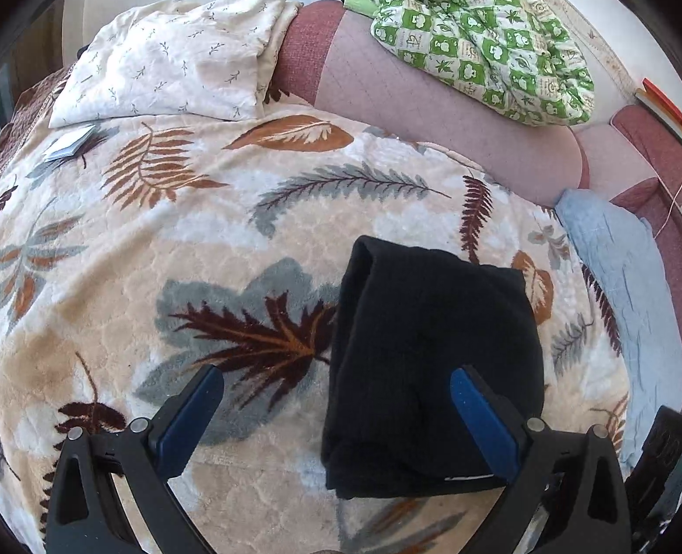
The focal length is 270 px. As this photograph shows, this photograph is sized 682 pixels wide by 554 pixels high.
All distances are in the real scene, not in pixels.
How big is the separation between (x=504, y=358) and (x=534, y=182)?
0.494 metres

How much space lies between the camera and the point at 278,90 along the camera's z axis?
0.350 m

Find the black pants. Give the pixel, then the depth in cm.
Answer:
[431, 365], 14.3 cm

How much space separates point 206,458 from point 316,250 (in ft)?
0.573

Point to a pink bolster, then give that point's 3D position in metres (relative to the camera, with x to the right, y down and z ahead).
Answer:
[448,112], at (0.184, -0.284, 0.371)

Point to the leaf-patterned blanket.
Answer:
[164,265]

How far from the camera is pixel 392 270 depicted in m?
0.150

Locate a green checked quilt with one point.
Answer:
[492,50]

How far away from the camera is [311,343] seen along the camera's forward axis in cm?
17.8

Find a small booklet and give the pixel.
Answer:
(70,144)

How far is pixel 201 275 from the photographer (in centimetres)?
17.8

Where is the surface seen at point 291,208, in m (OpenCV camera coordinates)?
(-0.045, -0.063, 0.238)

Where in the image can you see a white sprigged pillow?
(173, 59)

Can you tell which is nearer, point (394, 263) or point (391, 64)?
point (394, 263)

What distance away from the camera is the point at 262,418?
0.461ft

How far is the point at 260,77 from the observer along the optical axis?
306mm

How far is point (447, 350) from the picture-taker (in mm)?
150

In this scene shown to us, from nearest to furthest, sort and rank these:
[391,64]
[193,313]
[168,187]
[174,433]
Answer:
[174,433] → [193,313] → [168,187] → [391,64]

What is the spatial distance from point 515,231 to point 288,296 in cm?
34.9

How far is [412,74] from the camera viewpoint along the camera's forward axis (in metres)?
0.331

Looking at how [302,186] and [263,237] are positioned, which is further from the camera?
[302,186]

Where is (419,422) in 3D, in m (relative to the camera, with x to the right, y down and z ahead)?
(0.043, 0.078, 0.125)

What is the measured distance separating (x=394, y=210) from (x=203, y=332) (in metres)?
0.220
